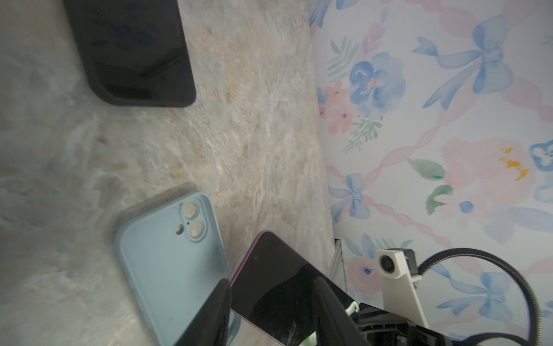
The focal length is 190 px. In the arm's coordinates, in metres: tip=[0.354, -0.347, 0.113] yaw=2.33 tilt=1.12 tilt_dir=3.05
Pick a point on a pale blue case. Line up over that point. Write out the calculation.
Pale blue case: pixel (175, 267)
Spot straight below the gripper: (158, 262)
Offset right in the picture ≈ 0.014 m
Offset up in the picture ≈ -0.007 m
Picture right, in the arm's axes = (cos(yaw), sin(yaw)) = (cos(2.33), sin(2.33)) = (-0.688, 0.725)
Picture up, in the arm's axes = (-sin(yaw), cos(yaw)) = (-0.725, -0.688)
Move = offset right × picture right + offset up × picture up = 0.014 × (-0.688, 0.725) + (-0.007) × (-0.725, -0.688) = (-0.005, 0.015) m
New position = tip + move = (0.354, -0.347) + (-0.005, 0.015) = (0.349, -0.332) m
Distance to move = √((-0.005)² + 0.015²) = 0.016 m
Lined up already (within 0.02 m)? 0.016 < 0.02, so yes
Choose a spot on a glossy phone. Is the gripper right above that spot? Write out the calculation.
Glossy phone: pixel (271, 284)
Spot straight below the gripper: (158, 262)
Offset right in the picture ≈ 0.079 m
Offset up in the picture ≈ -0.028 m
Picture right, in the arm's axes = (cos(yaw), sin(yaw)) = (cos(2.33), sin(2.33)) = (-0.688, 0.725)
Picture up, in the arm's axes = (-sin(yaw), cos(yaw)) = (-0.725, -0.688)
Move = offset right × picture right + offset up × picture up = 0.079 × (-0.688, 0.725) + (-0.028) × (-0.725, -0.688) = (-0.034, 0.077) m
New position = tip + move = (0.354, -0.347) + (-0.034, 0.077) = (0.320, -0.270) m
Distance to move = √((-0.034)² + 0.077²) = 0.084 m
Lined up (within 0.02 m)? 0.084 ≥ 0.02, so no
